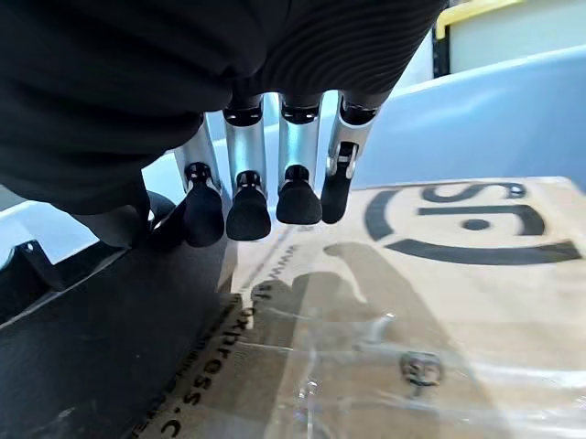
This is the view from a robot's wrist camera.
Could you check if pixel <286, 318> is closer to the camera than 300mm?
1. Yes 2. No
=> 1
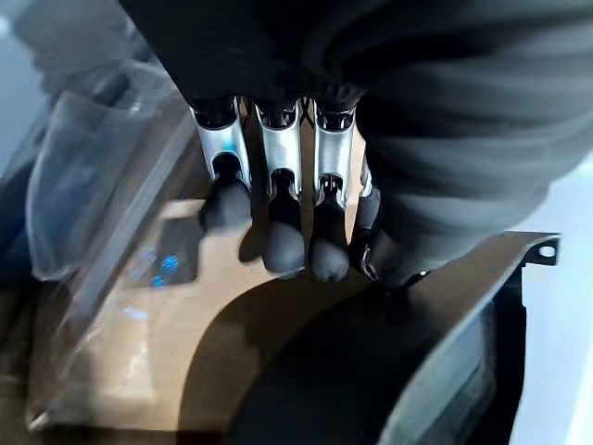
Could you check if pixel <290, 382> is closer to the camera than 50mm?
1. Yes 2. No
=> 2
